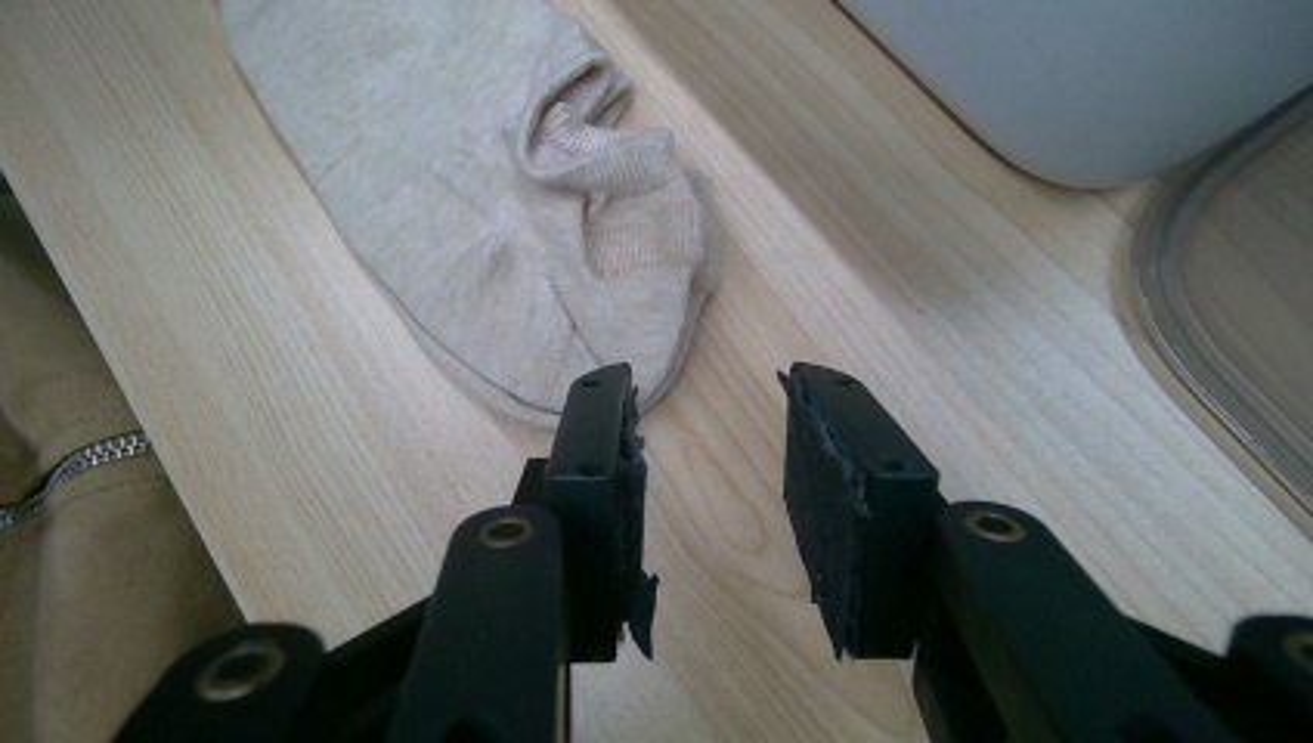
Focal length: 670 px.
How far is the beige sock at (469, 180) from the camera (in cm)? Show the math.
Actual span ≈ 8.6 cm
Opposite edges: (357, 255), (623, 78)
Span in pixels = √((623 - 357)² + (255 - 78)²) = 320 px
Distance = focal length × actual span / span in pixels = 670 × 8.6 / 320 = 18.0 cm
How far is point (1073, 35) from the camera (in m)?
0.118
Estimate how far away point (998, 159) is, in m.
0.167
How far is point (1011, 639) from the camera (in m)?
0.054
